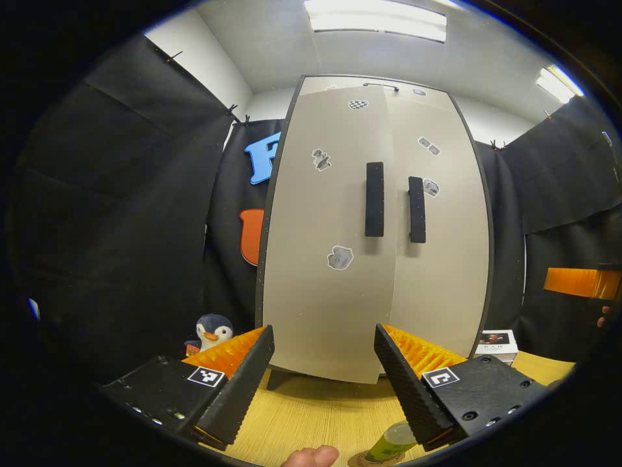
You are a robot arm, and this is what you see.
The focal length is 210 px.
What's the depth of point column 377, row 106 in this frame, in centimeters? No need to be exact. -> 40 centimeters.
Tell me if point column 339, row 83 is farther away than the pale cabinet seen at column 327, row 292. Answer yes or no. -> Yes.
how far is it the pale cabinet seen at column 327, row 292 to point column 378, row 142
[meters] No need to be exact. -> 0.35 meters.
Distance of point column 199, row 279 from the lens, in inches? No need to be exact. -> 33 inches.
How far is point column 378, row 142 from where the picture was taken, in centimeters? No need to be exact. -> 37 centimeters.
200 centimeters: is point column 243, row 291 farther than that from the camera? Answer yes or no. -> No.
